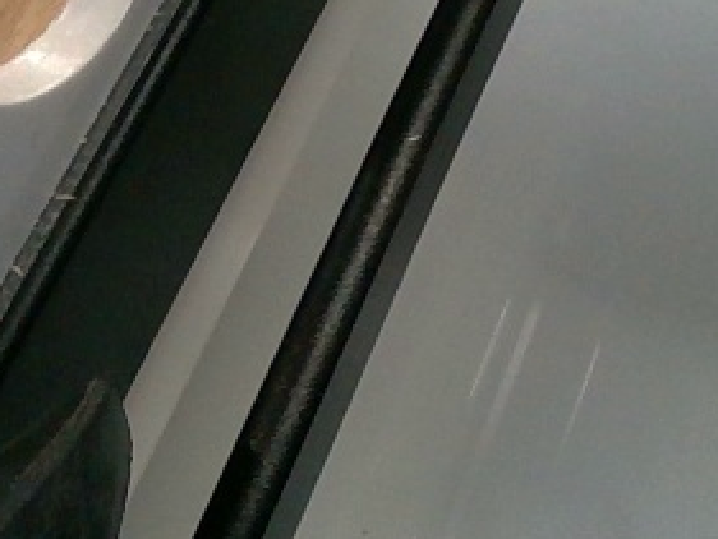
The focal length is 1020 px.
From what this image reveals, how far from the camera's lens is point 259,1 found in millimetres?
128

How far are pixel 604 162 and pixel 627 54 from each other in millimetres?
39

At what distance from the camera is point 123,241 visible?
0.12 metres

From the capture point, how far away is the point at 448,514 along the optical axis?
10.66 inches

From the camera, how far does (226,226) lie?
13.8 centimetres

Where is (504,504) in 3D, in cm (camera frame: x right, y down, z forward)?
(3.8, 6.1, 26.8)

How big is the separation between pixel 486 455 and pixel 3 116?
0.644 ft

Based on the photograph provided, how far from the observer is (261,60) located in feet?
0.44

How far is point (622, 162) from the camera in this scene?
29.8 centimetres

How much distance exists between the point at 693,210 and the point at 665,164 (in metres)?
0.02

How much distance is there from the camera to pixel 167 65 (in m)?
0.12

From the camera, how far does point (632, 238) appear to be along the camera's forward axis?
0.29 metres

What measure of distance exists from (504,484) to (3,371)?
0.18 meters

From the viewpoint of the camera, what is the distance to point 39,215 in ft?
0.37

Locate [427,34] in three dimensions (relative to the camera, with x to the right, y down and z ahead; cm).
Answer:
(0.9, -2.9, 12.4)

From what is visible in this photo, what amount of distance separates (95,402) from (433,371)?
197 millimetres

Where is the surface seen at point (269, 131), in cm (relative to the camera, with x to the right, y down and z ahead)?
(-1.2, -1.9, 14.1)
